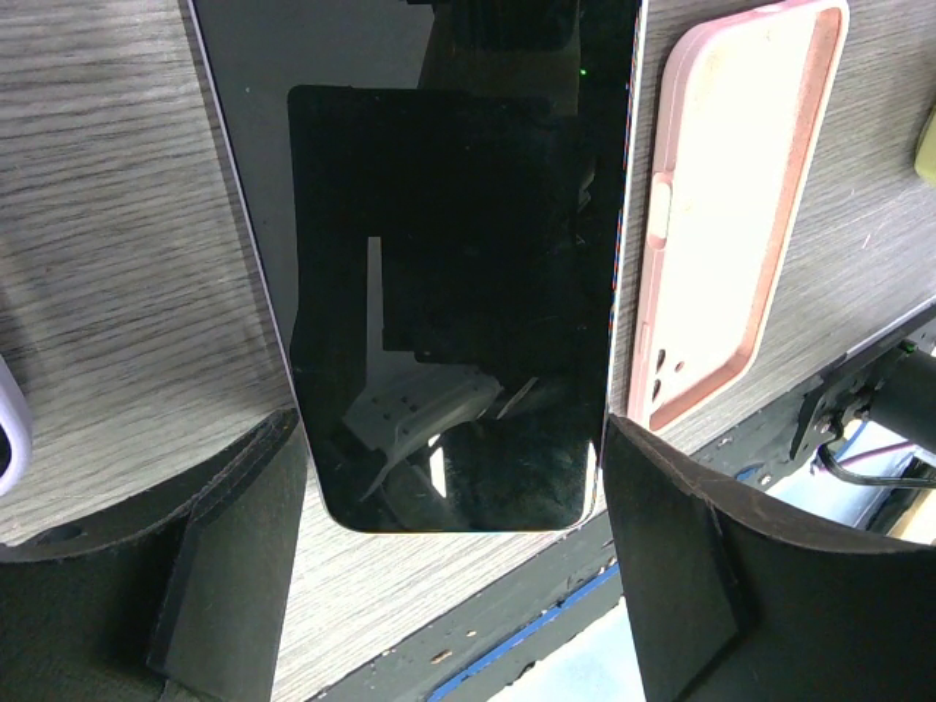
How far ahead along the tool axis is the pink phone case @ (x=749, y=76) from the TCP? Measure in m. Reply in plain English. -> Along the gripper's pointing direction, the pink phone case @ (x=749, y=76) lies ahead of the fingertips by 0.11m.
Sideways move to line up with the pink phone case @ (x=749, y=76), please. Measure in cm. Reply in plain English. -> Centering the tool tip on the pink phone case @ (x=749, y=76) calls for a sideways translation of 10cm right.
